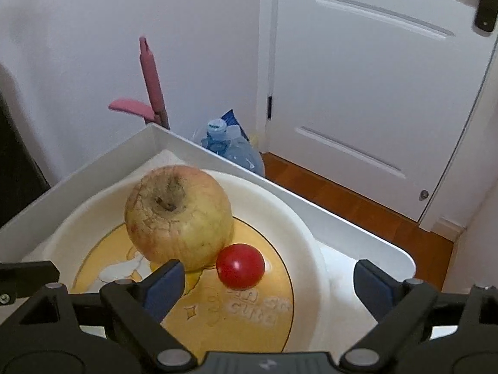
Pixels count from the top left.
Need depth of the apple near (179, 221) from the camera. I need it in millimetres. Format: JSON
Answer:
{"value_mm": 190}
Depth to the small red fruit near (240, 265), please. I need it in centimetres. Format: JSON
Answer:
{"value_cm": 20.6}
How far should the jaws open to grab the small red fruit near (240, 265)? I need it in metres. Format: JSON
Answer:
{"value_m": 0.034}
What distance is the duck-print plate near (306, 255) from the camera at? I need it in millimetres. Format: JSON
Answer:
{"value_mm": 215}
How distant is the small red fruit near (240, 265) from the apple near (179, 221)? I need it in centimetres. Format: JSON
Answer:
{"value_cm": 5.0}
